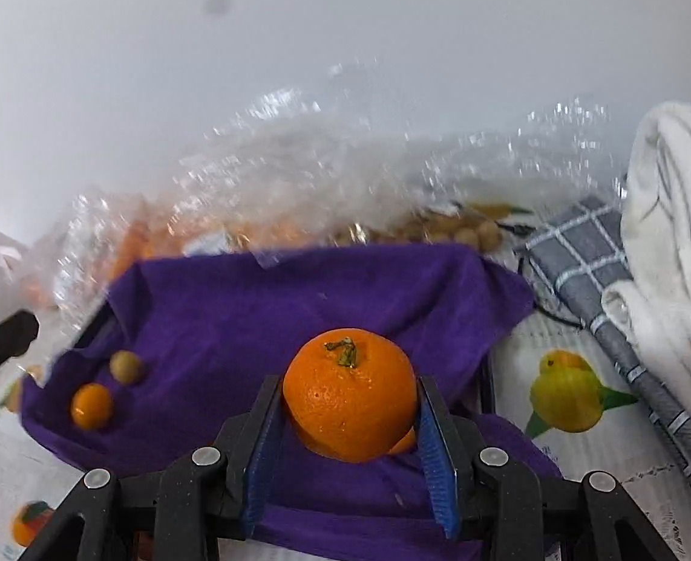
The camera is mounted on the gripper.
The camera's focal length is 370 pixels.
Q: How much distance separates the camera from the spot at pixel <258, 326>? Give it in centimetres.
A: 28.7
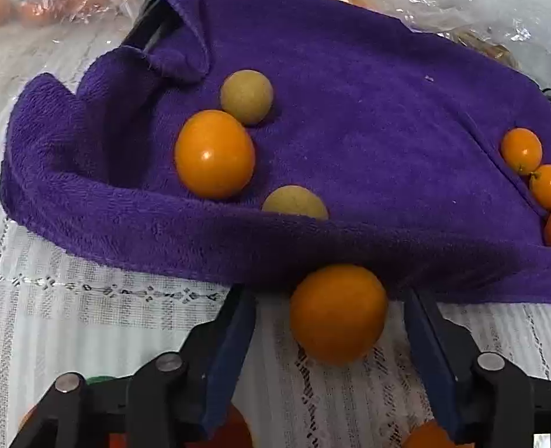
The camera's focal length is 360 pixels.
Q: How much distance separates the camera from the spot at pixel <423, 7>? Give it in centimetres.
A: 23.5
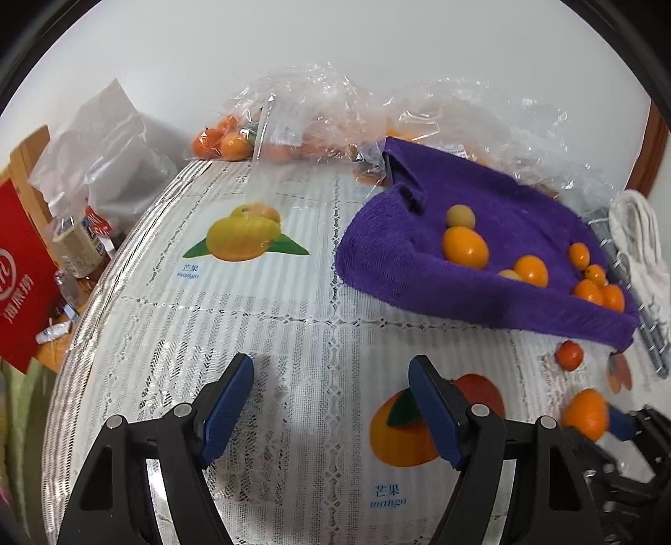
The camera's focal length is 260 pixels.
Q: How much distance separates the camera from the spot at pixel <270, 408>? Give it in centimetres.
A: 10.9
